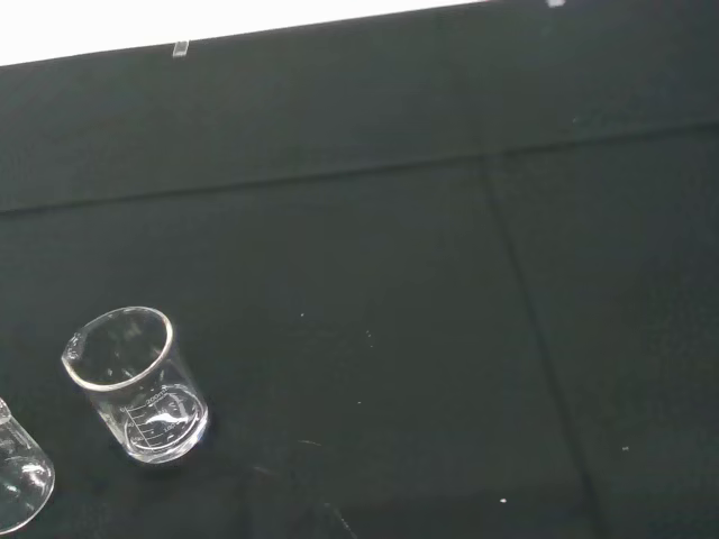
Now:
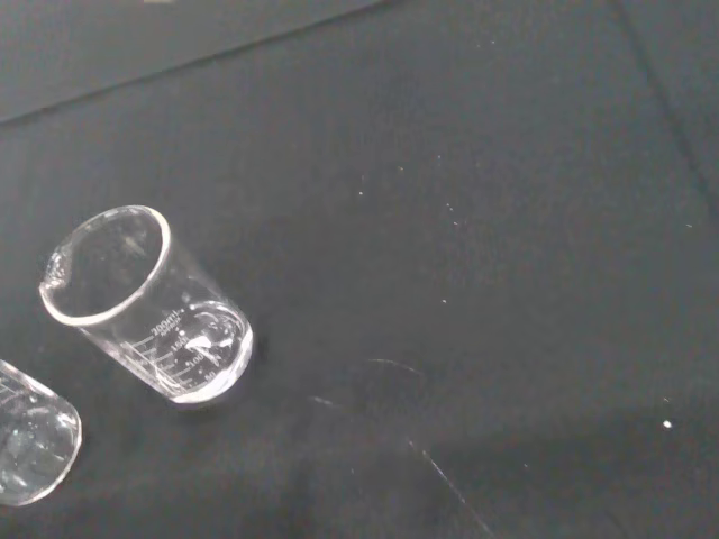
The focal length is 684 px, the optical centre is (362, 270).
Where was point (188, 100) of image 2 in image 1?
[163, 218]
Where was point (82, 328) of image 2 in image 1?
[95, 393]
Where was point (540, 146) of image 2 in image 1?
[436, 296]
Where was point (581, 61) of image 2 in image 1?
[468, 239]
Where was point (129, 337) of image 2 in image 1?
[128, 404]
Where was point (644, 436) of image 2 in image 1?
[487, 508]
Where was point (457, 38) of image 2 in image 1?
[383, 206]
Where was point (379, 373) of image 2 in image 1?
[305, 451]
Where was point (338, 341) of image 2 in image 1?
[276, 425]
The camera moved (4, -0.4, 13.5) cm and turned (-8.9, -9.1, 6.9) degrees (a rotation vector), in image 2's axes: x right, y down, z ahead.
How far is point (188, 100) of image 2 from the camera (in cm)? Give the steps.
Same point in image 1: (163, 218)
Lens distortion: small
Without the rotation = (163, 218) rotated by (8.9, 9.1, -6.9) degrees = (263, 130)
Shift in x = 263 − 188 = 75 px
Pixels from centre = 263 − 362 = -99 px
Depth = (focal length × move right − pixels from centre × move ahead) / shift = (684 × 4 − (-99) × 13.5) / 75 = (2736 − (-1336.5)) / 75 = 4072.5 / 75 = 54.3 cm
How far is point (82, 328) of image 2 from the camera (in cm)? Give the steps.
Same point in image 1: (95, 393)
Lens distortion: small
Without the rotation = (95, 393) rotated by (8.9, 9.1, -6.9) degrees = (227, 305)
Shift in x = 227 − 82 = 145 px
Pixels from centre = 227 − 362 = -135 px
Depth = (focal length × move right − pixels from centre × move ahead) / shift = (684 × 4 − (-135) × 13.5) / 145 = (2736 − (-1822.5)) / 145 = 4558.5 / 145 = 31.4 cm
